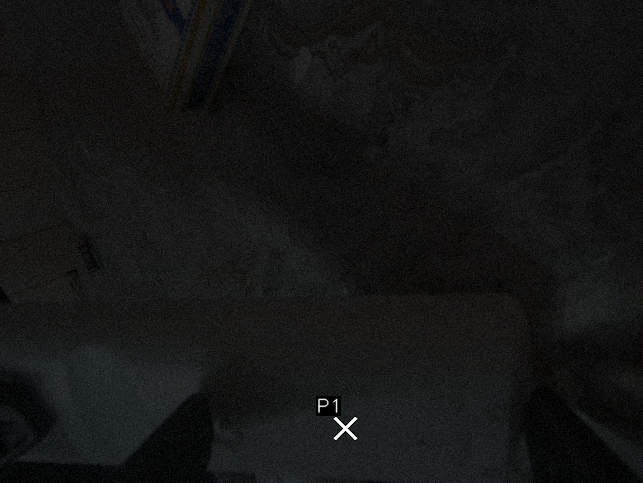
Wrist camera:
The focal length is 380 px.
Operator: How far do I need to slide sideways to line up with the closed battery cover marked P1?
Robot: 3 millimetres left
